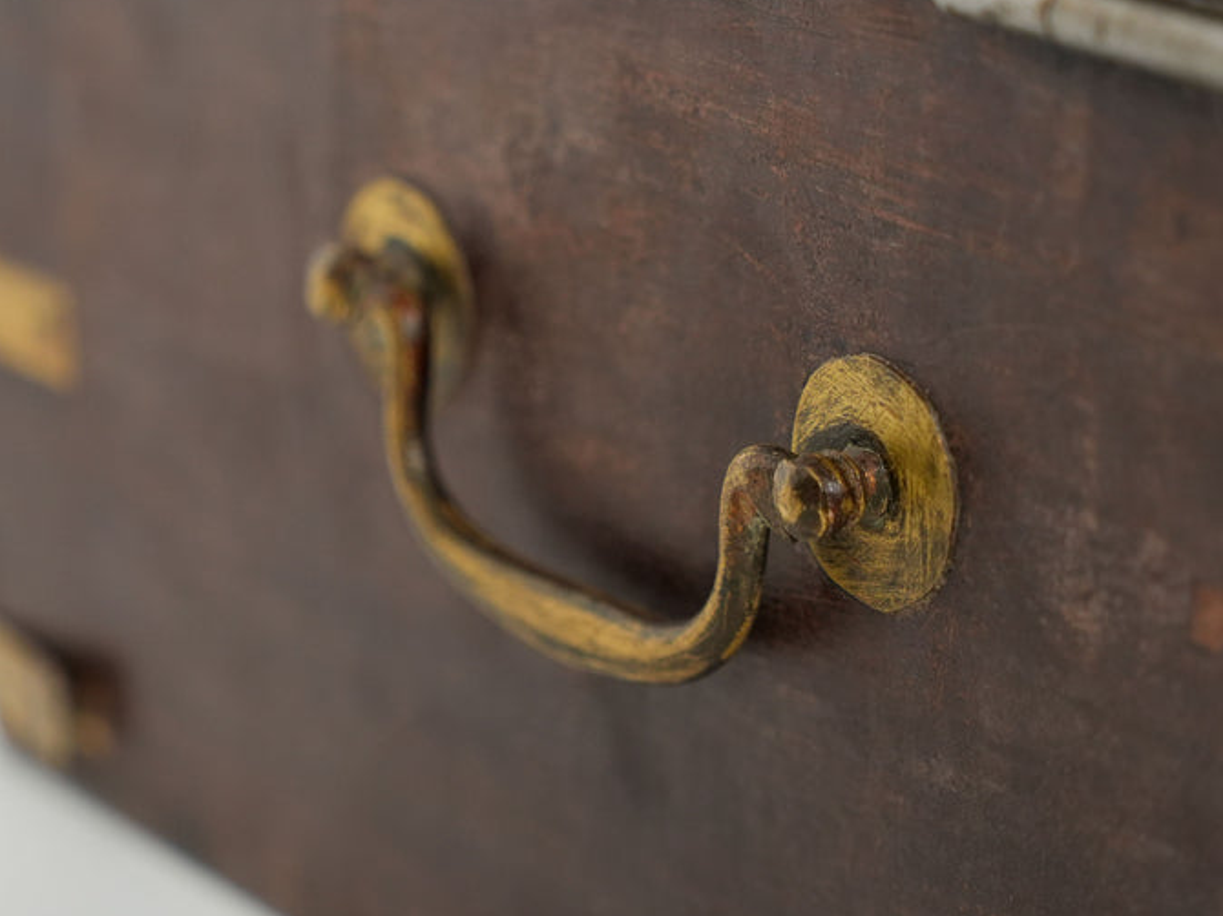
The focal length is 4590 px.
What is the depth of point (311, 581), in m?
0.529
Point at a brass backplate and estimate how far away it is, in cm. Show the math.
Pixel: (913, 471)
Edge pixels: (857, 356), (909, 606)
Size in the image = √((909 − 857)² + (606 − 356)²) = 255 px
Physical size ≈ 2.5 cm
Depth = focal length × physical size ÷ size in the image = 4590 × 2.5 ÷ 255 = 45.0 cm
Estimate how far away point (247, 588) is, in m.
0.540
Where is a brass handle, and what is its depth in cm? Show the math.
Pixel: (767, 489)
Edge pixels: (307, 305), (940, 579)
Size in the image = √((940 − 307)² + (579 − 305)²) = 690 px
Physical size ≈ 6.9 cm
Depth = focal length × physical size ÷ size in the image = 4590 × 6.9 ÷ 690 = 45.9 cm
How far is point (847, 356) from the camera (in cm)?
44.6
